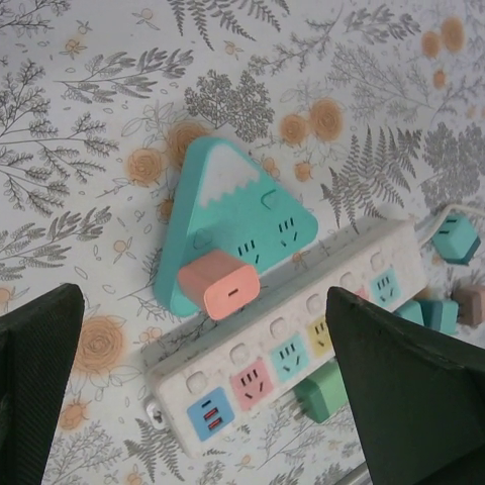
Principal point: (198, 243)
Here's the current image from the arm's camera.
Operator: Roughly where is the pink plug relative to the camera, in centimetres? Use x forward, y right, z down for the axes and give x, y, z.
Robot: 25.6, 1.5, 2.6
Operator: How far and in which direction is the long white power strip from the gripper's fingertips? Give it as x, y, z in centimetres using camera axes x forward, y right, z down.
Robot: 17.0, 2.1, 8.9
